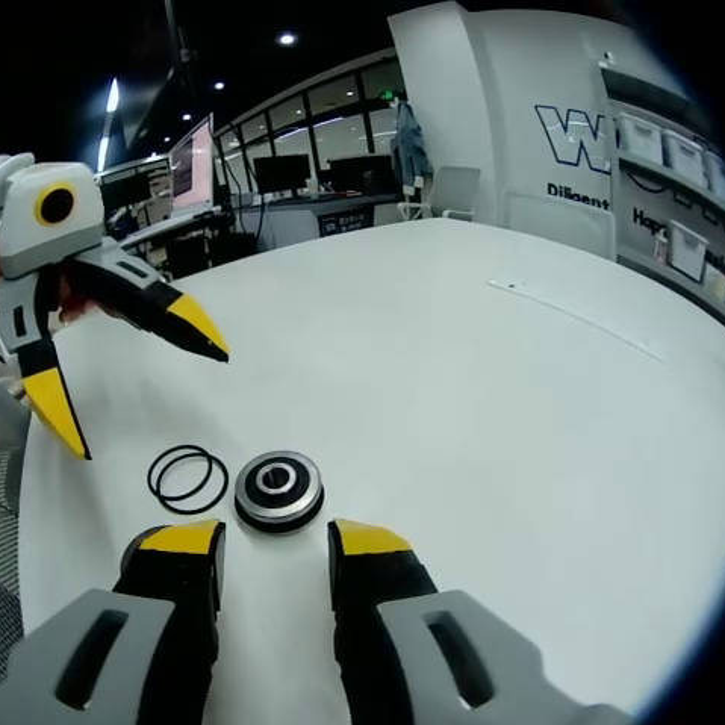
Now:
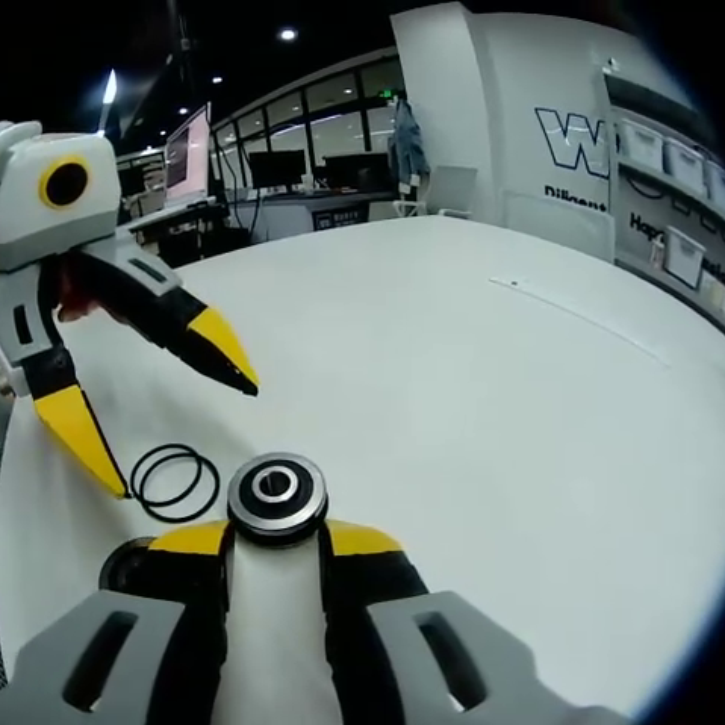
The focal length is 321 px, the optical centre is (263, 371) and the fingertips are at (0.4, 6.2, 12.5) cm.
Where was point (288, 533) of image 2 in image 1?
[288, 520]
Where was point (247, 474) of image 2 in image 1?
[252, 470]
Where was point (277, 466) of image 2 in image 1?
[278, 463]
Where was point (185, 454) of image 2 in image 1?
[197, 454]
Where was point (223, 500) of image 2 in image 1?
[231, 493]
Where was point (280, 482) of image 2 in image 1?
[281, 476]
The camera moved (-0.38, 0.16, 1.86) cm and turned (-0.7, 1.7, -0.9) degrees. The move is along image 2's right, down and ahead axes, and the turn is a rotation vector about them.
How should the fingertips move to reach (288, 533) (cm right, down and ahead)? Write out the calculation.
Match in image 1: (288, 520)
Lens distortion: large, but it has little effect on this depth
Corrected for the turn = (288, 520) rotated by (0.7, -1.7, 0.9) degrees = (276, 515)
Disparity in y = 515 - 533 = -18 px
Pixels from centre = 515 - 371 = 144 px
Depth = (focal length · move down - pixels from centre · move ahead) / disparity = (321 · 0.16 - 144 · 1.86) / (-18) = (51.36 - 267.84) / (-18) = -216.48 / (-18) = 12.0 cm
Right of the camera ≈ 1.1 cm
Down from the camera ≈ 6.6 cm
From the fingertips = (right, down, depth) - fingertips = (1.1, 6.6, 12.0) - (0.4, 6.2, 12.5) = (0.7, 0.4, -0.5) cm
Between the fingers? yes
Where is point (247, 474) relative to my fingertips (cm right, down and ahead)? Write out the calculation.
Match in image 1: (252, 470)
Lens distortion: small
Corrected for the turn = (252, 470) rotated by (0.7, -1.7, 0.9) degrees = (241, 466)
Disparity in y = 466 - 474 = -8 px, too small to triangulate
Estimated depth ≈ 13.7 cm
Right of the camera ≈ -0.7 cm
Down from the camera ≈ 4.6 cm
From the fingertips = (right, down, depth) - fingertips = (-0.7, 4.6, 13.7) - (0.4, 6.2, 12.5) = (-1.1, -1.6, 1.2) cm
Between the fingers? maybe
